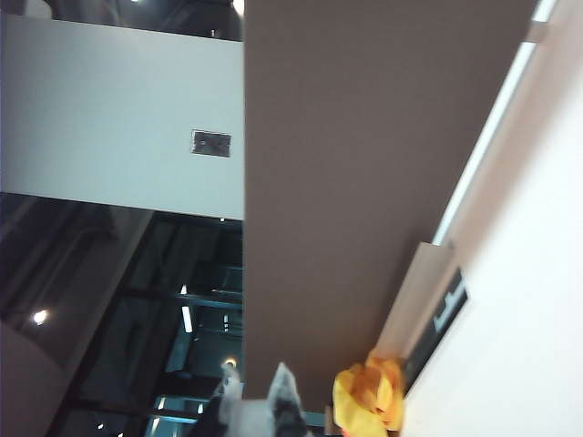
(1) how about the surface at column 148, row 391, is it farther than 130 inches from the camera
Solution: Yes.
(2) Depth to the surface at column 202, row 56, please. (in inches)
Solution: 82.1 inches.
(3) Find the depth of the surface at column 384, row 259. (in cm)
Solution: 73.3 centimetres.
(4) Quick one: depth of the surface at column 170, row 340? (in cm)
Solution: 519.4 centimetres.
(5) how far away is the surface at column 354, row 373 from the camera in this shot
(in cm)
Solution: 92.2 centimetres.
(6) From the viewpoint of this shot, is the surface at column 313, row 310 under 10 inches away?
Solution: No.
